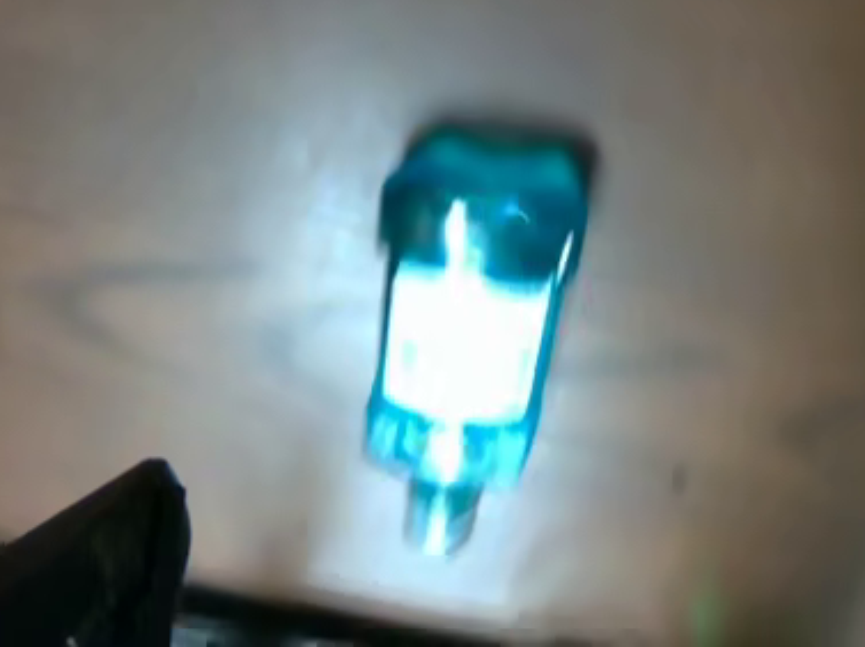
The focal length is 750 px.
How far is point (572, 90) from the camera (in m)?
0.277
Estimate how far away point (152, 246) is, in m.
0.314
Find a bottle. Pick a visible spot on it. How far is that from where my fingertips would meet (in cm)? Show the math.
Where the fingertips would meet: pixel (510, 504), depth ≈ 9.5 cm
Bottle: pixel (485, 196), depth ≈ 27.0 cm
Forward = object depth − fingertip depth = 27.0 − 9.5 = 17.5 cm
Right of the fingertips ≈ -0.9 cm
Down from the fingertips ≈ -4.7 cm
Total distance = √(forward² + right² + down²) = √(17.5² + (-0.9)² + (-4.7)²) = 18.1 cm
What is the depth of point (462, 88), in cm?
27.9
